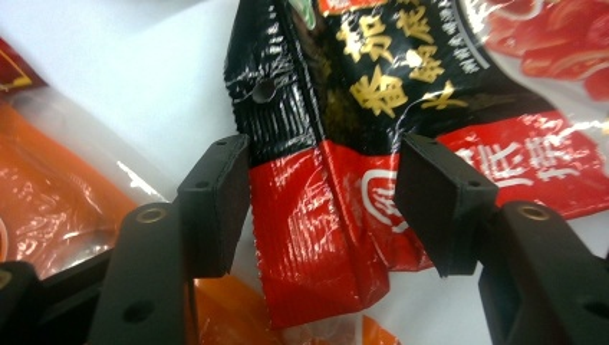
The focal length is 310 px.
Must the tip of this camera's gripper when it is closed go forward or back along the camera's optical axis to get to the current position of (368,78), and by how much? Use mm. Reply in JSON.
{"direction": "forward", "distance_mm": 29}

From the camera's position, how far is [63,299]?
0.200 feet

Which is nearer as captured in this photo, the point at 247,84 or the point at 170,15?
the point at 247,84

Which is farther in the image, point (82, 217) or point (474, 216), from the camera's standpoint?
point (82, 217)

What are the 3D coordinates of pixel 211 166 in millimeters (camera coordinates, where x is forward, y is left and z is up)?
(84, 25, 2)

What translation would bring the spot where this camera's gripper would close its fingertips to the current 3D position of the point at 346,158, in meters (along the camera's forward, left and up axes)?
(0.002, -0.010, 0.000)

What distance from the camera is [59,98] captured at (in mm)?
125

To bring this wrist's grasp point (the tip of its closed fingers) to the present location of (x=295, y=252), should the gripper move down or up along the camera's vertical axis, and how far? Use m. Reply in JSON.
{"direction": "down", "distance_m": 0.030}

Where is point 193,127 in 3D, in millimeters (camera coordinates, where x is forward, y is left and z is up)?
(130, 47, 19)

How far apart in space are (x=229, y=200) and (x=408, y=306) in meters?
0.082

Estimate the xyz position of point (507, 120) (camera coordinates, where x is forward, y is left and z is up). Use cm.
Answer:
(12.2, -8.0, 2.1)

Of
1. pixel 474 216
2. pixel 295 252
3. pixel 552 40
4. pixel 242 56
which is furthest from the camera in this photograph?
pixel 552 40

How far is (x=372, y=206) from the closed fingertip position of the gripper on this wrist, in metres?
0.025

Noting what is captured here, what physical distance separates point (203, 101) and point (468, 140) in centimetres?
11.1

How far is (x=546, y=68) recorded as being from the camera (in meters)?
0.136

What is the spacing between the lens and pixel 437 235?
84 mm

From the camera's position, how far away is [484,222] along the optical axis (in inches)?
2.97

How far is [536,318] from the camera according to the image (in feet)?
0.166

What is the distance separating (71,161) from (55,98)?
0.032 metres

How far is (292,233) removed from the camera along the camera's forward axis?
0.099 metres

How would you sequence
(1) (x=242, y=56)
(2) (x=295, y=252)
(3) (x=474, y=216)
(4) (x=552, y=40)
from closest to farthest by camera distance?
(3) (x=474, y=216) → (2) (x=295, y=252) → (1) (x=242, y=56) → (4) (x=552, y=40)

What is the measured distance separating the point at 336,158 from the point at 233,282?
5.6 centimetres

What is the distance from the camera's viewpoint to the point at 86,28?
0.460 ft

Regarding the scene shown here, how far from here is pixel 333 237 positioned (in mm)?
97

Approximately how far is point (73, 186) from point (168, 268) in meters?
0.077

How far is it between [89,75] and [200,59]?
0.046 m

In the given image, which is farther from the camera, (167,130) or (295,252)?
(167,130)
